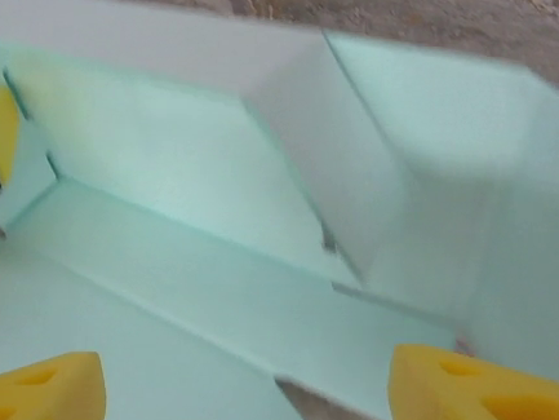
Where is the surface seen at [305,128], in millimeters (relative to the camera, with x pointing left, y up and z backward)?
(-5, 17, -107)

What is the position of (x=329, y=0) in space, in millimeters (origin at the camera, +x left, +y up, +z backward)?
(-28, 118, -280)

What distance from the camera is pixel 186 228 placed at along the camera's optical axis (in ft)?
0.713

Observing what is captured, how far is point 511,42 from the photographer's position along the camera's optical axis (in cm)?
25.0

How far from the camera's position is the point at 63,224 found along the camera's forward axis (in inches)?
8.78

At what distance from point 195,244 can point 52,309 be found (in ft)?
0.217

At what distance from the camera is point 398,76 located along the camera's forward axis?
0.377ft

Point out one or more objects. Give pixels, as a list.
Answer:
- card [214,195]

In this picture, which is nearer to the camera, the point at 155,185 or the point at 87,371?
the point at 87,371

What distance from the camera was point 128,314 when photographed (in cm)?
20.8

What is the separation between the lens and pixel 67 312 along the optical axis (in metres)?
0.208

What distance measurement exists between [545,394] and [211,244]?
15.6 cm

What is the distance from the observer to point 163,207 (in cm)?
21.4

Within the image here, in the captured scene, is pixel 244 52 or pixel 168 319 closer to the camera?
pixel 244 52

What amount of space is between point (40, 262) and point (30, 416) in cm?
16.5

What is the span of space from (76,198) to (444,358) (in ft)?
0.620

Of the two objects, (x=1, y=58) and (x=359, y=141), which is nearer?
(x=359, y=141)

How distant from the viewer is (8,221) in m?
0.220
